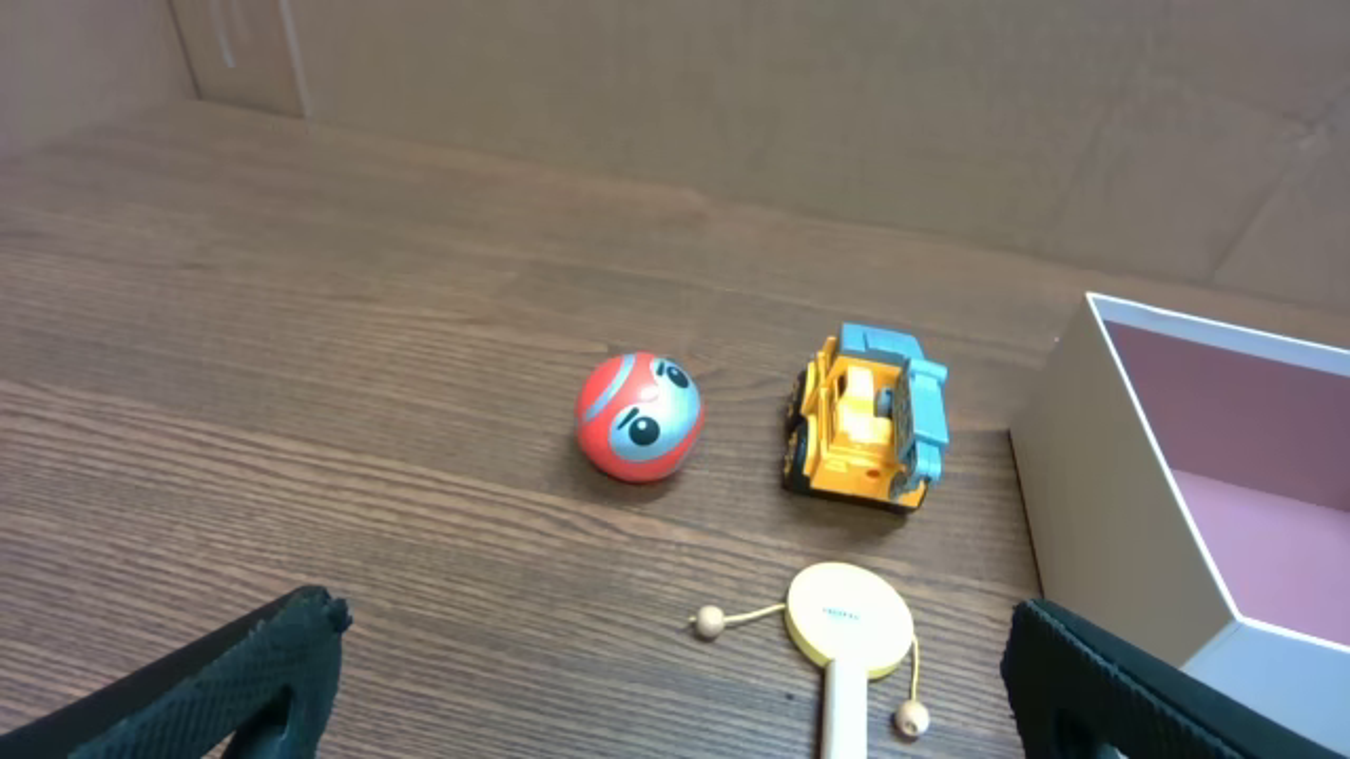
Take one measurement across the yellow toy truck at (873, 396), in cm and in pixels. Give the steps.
Actual span ≈ 8.2 cm
Opposite edges: (854, 496), (886, 330)
Span in the image = sqrt((886 - 854)^2 + (496 - 330)^2) = 169 px
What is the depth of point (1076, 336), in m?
0.33
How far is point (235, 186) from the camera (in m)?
0.51
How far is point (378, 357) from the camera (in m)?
0.37
